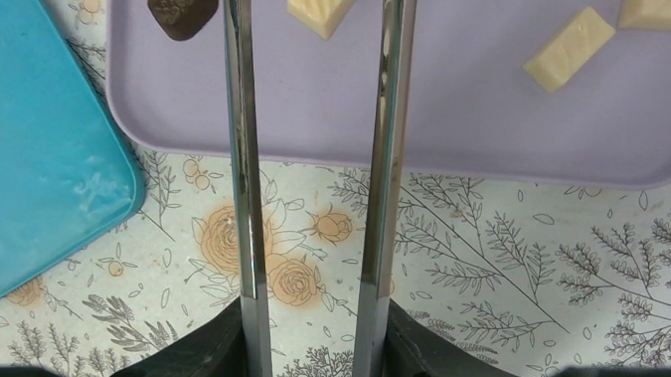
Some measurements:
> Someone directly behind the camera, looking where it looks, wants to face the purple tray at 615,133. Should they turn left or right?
right
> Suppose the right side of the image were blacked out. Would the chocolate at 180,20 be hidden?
no
